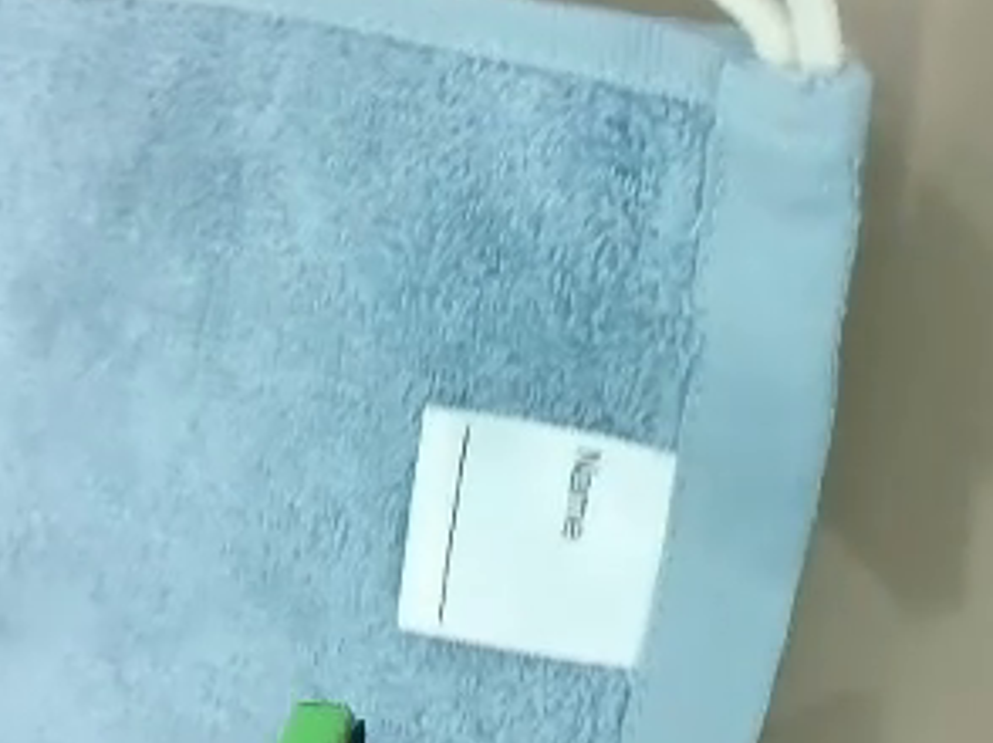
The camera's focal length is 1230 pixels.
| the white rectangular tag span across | 3.5 cm |
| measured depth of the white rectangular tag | 16.6 cm |
